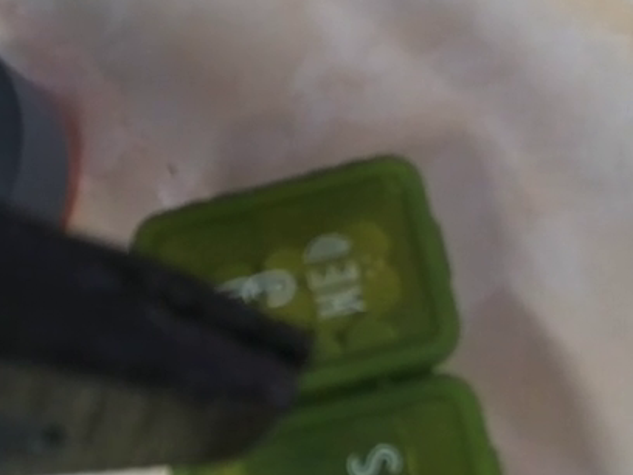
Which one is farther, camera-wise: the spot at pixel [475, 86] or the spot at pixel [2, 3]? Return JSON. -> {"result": "spot at pixel [2, 3]"}
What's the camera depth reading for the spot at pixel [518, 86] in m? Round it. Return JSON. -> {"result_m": 0.13}
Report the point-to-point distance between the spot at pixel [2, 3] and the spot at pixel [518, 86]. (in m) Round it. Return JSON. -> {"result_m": 0.10}
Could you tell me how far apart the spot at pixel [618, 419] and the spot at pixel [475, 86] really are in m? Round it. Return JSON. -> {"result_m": 0.06}
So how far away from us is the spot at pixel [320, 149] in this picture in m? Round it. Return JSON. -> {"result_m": 0.13}
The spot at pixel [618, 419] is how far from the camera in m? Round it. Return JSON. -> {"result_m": 0.11}
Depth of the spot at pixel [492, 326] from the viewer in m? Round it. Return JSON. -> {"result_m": 0.12}
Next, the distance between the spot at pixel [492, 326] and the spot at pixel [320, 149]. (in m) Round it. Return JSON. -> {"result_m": 0.04}
